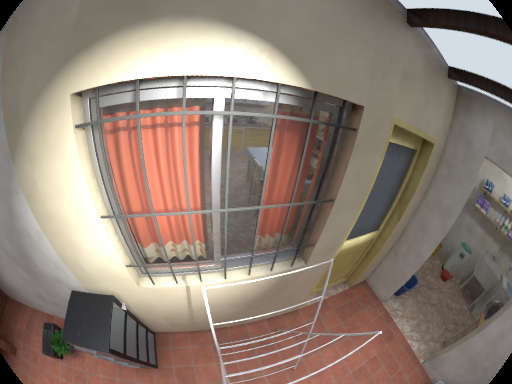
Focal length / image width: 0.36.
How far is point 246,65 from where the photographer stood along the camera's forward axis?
0.42 meters

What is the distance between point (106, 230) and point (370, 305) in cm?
269.3

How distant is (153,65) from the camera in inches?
13.71

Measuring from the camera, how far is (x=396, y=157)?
103.5 cm

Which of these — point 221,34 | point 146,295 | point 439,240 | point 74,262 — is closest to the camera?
point 221,34

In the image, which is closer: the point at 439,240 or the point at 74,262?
the point at 74,262

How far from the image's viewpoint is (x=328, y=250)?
1.10 metres

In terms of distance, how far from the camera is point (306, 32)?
0.40 metres

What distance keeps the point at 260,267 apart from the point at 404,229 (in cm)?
170.0

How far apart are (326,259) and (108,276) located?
1.39 m

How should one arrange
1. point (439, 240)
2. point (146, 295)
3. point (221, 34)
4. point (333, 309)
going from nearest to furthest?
point (221, 34) < point (146, 295) < point (439, 240) < point (333, 309)

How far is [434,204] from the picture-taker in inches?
46.28

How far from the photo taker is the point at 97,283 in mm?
691

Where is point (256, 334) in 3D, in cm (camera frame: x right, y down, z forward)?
(0.5, 141.1, 141.9)

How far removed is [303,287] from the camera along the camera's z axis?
133.7 cm

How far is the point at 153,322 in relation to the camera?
108.8cm

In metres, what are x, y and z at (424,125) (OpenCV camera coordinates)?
(1.116, -0.440, 0.779)

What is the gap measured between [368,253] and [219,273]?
65.35 inches

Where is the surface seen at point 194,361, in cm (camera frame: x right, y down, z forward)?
(-56.0, 154.3, 107.6)

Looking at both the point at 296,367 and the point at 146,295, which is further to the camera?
the point at 296,367

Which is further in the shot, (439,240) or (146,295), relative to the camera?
(439,240)

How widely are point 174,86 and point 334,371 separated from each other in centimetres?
238.3

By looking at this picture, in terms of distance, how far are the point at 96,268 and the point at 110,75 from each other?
90.3 cm
